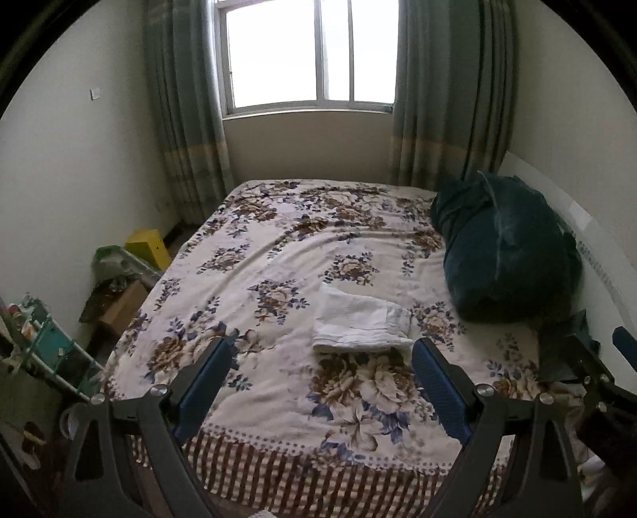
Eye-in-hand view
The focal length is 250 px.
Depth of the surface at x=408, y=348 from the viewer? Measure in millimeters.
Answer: ~726 mm
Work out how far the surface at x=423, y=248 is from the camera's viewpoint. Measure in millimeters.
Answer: ~1069 mm
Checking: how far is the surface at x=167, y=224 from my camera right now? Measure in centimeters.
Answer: ~202.2 cm
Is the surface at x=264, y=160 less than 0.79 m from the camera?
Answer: no
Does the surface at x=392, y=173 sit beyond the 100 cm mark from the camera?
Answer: yes
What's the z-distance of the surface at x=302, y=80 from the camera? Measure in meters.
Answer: ~1.515 m
